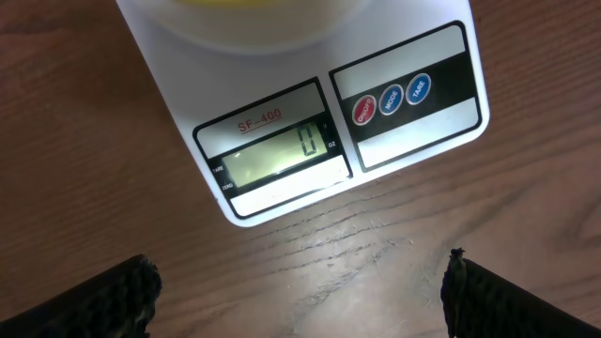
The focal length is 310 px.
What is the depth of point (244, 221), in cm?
16.8
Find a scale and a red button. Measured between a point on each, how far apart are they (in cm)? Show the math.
Scale: pixel (315, 109), depth ≈ 15.2 cm
Red button: pixel (363, 109), depth ≈ 15.3 cm
Gap across the image ≈ 2.4 cm
Depth gap = 15.3 − 15.2 = 0.1 cm
Straight-line distance = √(gap across the image² + depth gap²) = √(2.4² + 0.1²) = 2.4 cm
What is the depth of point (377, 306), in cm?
20.0
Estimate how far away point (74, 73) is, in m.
0.165
